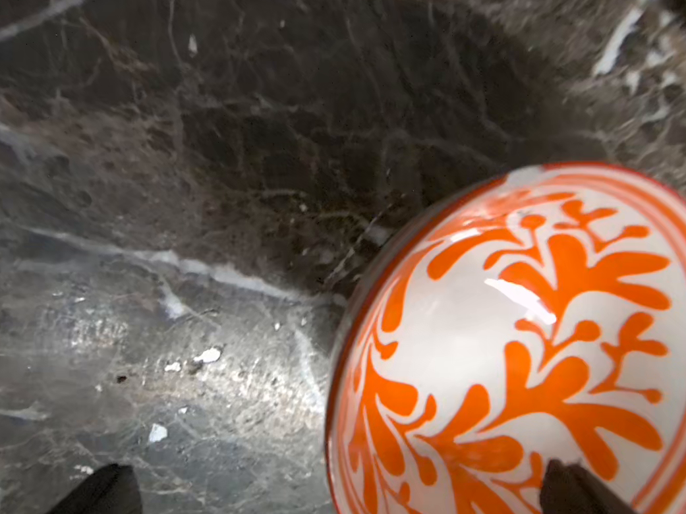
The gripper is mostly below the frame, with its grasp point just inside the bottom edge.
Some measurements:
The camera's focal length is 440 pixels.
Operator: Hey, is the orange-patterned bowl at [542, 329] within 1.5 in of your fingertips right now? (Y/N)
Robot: N.
